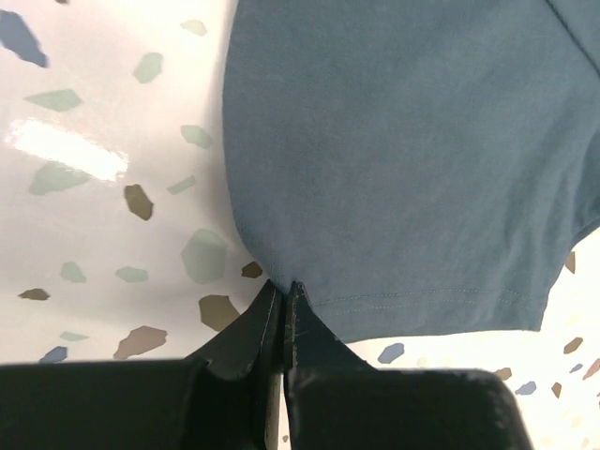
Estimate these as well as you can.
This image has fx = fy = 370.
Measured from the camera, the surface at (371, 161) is 15.3 centimetres away.
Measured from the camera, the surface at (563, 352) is 24.1 centimetres away.
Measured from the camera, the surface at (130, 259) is 13.9 centimetres away.
